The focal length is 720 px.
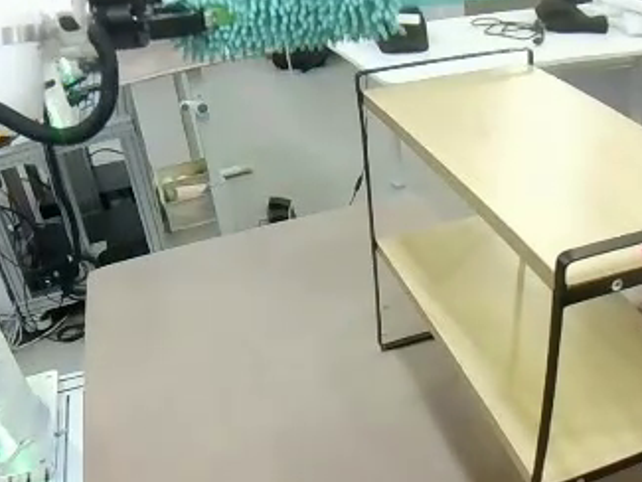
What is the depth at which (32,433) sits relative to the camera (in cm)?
98.3

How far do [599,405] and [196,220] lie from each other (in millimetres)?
2261

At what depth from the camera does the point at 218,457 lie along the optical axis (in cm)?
78.2

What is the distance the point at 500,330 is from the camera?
660mm

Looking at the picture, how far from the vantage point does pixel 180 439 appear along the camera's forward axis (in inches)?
32.20

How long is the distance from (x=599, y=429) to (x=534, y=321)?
0.14 metres

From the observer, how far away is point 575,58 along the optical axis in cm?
181.5

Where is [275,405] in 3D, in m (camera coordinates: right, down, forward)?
(-0.053, 0.195, 0.838)

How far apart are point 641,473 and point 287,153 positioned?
86.33 inches

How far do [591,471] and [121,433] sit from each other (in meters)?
0.58

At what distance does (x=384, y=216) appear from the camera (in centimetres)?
116.9

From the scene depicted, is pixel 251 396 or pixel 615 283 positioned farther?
pixel 251 396

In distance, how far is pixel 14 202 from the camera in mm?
2557

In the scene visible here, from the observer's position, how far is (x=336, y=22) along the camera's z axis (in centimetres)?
82.9

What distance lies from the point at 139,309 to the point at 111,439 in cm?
28.0

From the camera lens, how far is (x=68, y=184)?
2.61 metres

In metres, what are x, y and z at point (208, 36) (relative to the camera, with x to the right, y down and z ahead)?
(-0.129, -0.244, 0.826)

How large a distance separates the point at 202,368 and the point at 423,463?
13.45 inches

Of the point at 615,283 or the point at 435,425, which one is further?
the point at 435,425

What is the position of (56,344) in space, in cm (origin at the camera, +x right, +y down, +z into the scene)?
(-95.3, 36.5, 246.2)
